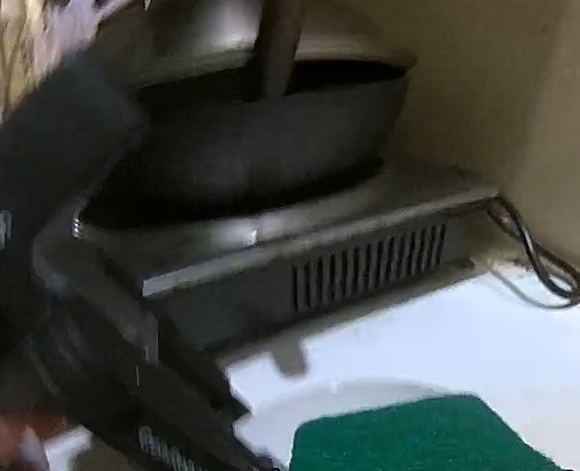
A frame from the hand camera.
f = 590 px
Depth of the stove at column 333, row 258 from the viewer (cm)?
=> Around 39.4 centimeters.
Depth of the covered dark pan at column 262, row 107 from the viewer (cm)?
=> Around 33.2 centimeters.
Depth of the spot at pixel column 215, row 100 from the viewer (cm)?
=> Around 32.2 centimeters.
Depth of the spot at pixel column 550, row 312 from the viewer (cm)?
=> Around 38.3 centimeters.
Depth of the spot at pixel column 482, row 267 from the viewer (cm)?
=> Around 47.4 centimeters.
Depth of the spot at pixel column 234, row 155 from the viewer (cm)?
=> Around 34.9 centimeters.
Measure the straight-line distance from the spot at pixel column 442, row 47 to the covered dark pan at column 262, row 107. (in cm)
=> Estimated: 24.5 centimeters.
